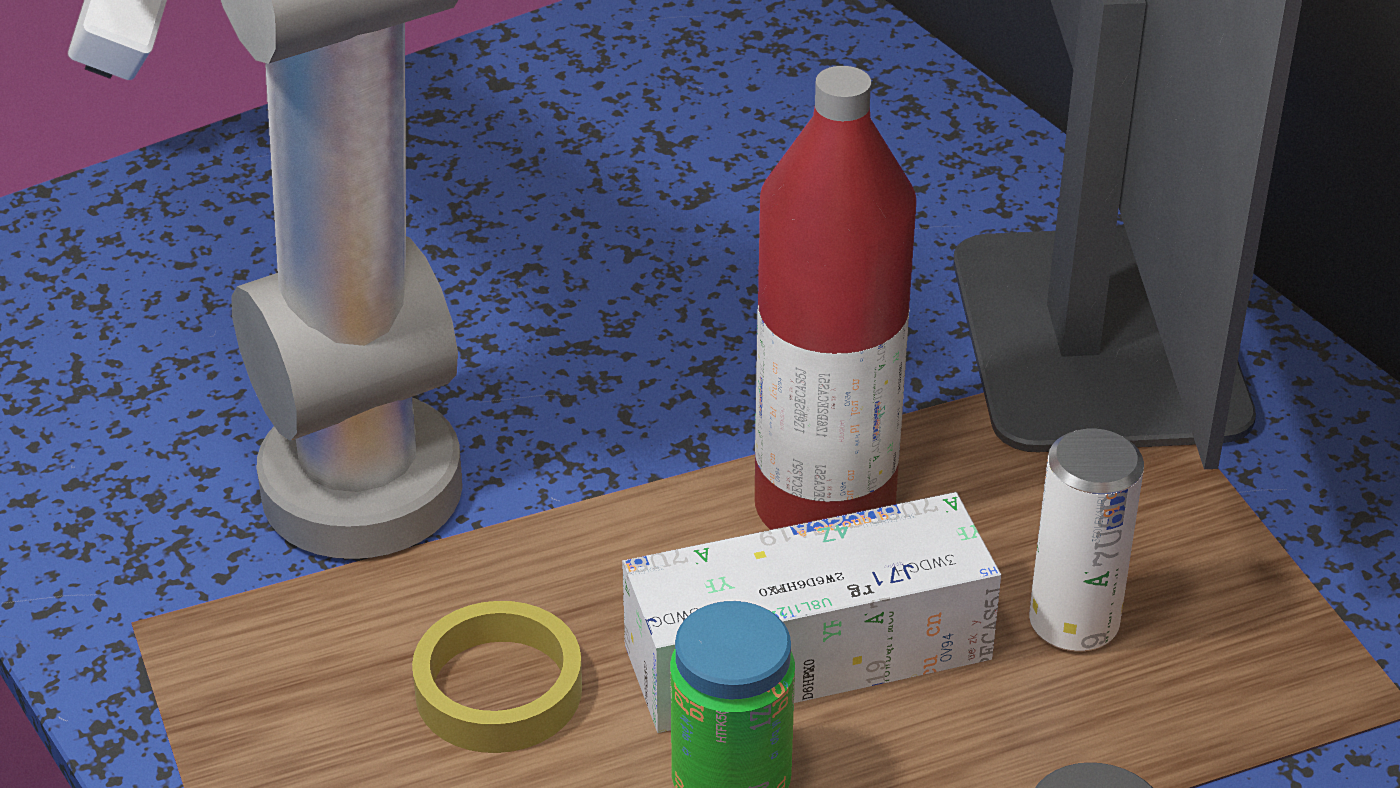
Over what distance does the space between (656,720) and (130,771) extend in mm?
295

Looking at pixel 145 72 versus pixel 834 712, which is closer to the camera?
pixel 834 712

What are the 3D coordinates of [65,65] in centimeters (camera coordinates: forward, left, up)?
(307.9, 76.0, 39.3)

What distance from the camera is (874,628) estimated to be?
144.7 centimetres

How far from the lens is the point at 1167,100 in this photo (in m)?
1.48

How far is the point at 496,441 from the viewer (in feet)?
5.39

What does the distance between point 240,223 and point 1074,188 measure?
0.59 meters

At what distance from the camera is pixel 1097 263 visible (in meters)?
1.64

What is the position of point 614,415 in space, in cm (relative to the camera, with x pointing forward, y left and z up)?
(166.1, 5.5, -1.4)

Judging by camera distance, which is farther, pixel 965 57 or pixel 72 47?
pixel 965 57

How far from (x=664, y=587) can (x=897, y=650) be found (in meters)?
0.14

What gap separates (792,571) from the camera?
144.9 centimetres

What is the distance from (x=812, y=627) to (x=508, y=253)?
1.535 feet

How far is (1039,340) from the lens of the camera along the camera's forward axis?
66.90 inches

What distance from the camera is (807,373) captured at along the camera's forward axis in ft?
4.84

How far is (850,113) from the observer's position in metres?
1.39

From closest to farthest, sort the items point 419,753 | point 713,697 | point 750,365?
point 713,697, point 419,753, point 750,365
